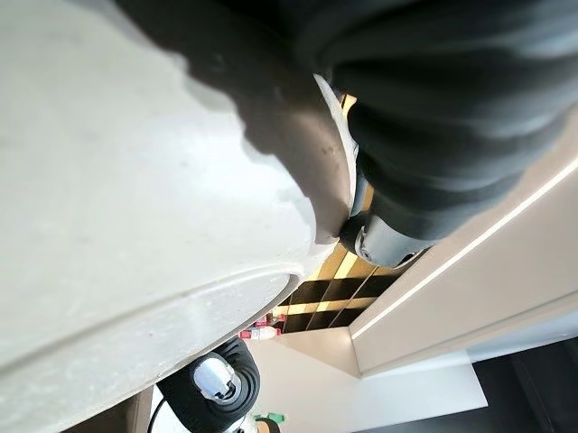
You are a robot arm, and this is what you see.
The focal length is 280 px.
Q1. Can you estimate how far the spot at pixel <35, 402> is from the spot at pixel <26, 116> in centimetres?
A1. The 3D distance between the spot at pixel <26, 116> and the spot at pixel <35, 402> comes to 8.0 cm.

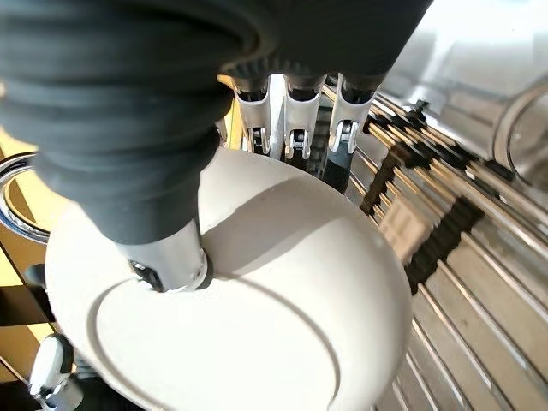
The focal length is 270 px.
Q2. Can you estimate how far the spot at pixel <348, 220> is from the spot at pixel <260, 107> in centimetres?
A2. The 3D distance between the spot at pixel <260, 107> and the spot at pixel <348, 220> comes to 8.8 cm.

